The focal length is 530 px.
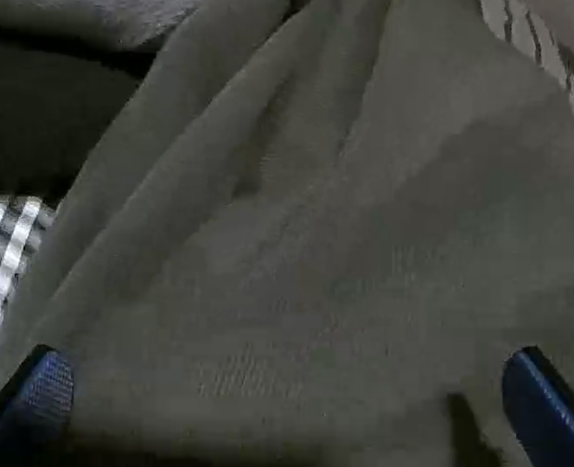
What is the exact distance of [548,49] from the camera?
535 millimetres

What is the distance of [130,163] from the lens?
14.5 centimetres

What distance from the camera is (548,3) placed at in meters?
1.065

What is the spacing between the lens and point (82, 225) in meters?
0.136
